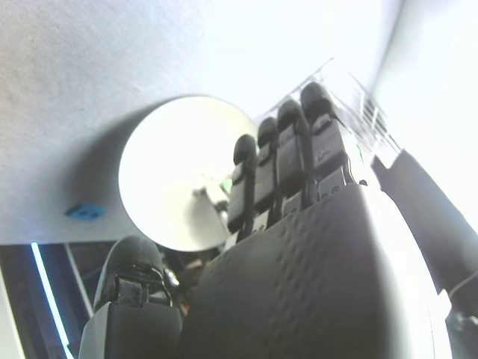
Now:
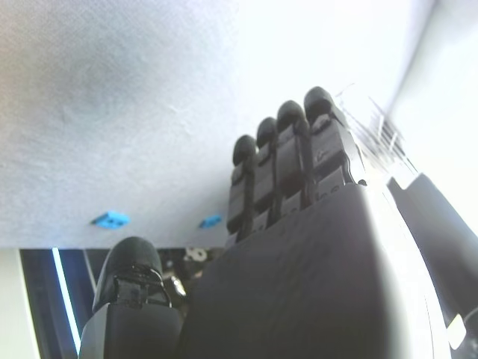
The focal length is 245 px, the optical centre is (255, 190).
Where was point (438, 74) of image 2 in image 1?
[419, 48]
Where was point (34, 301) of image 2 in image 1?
[15, 300]
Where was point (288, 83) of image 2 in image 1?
[263, 58]
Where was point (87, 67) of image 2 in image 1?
[29, 39]
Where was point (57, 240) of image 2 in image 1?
[29, 234]
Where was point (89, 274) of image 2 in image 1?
[73, 269]
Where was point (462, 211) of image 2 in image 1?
[446, 188]
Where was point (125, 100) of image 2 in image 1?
[79, 77]
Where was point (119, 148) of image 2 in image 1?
[81, 132]
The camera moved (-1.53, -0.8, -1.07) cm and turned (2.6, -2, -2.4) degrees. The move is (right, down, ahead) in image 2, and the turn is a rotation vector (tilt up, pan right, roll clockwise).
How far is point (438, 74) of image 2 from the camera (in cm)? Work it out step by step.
In image 1: (419, 48)
Lens distortion: small
With the camera's turn undone = (419, 48) rotated by (-2.6, 2, 2.4) degrees = (433, 66)
Parallax in y = 66 - 74 = -8 px, too small to triangulate
Depth by eye: about 39.4 cm
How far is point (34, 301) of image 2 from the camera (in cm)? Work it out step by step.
In image 1: (15, 300)
Lens distortion: too large to triangulate
Depth by eye: about 47.0 cm
